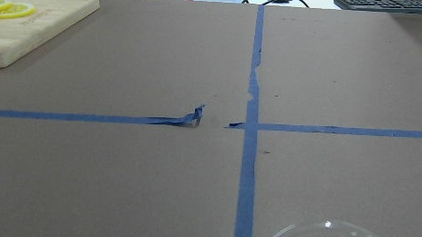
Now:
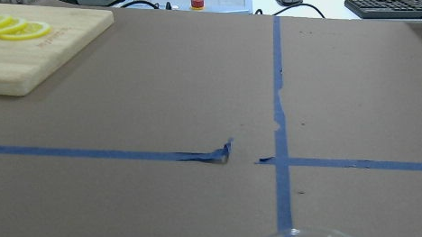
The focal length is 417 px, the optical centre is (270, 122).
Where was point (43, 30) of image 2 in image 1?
[28, 10]
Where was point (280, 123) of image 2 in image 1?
[254, 94]
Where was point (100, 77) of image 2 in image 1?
[81, 53]
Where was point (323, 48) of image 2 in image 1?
[304, 32]
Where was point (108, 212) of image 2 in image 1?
[76, 165]
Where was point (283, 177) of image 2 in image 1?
[251, 140]
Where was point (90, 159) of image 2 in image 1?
[63, 121]
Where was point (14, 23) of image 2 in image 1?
out of view
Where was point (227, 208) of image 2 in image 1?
[193, 164]
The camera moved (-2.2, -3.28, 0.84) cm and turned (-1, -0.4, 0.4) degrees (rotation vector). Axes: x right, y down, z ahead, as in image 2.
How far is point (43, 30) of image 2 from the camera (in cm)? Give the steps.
In image 1: (28, 10)
Lens distortion: small
With the camera's turn undone = (28, 10) rotated by (1, 0.4, -0.4) degrees = (30, 4)
Disparity in y = 4 - 30 = -26 px
Pixels from centre = 4 - 122 = -118 px
Depth = (focal length * move down - pixels from centre * move ahead) / disparity = (417 * (-3.28) - (-118) * 0.84) / (-26) = (-1367.76 - (-99.12)) / (-26) = -1268.64 / (-26) = 48.8 cm
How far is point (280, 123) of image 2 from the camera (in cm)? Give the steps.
In image 1: (254, 94)
Lens distortion: small
With the camera's turn undone = (254, 94) rotated by (1, 0.4, -0.4) degrees = (257, 87)
Disparity in y = 87 - 123 = -36 px
Pixels from centre = 87 - 122 = -35 px
Depth = (focal length * move down - pixels from centre * move ahead) / disparity = (417 * (-3.28) - (-35) * 0.84) / (-36) = (-1367.76 - (-29.4)) / (-36) = -1338.36 / (-36) = 37.2 cm
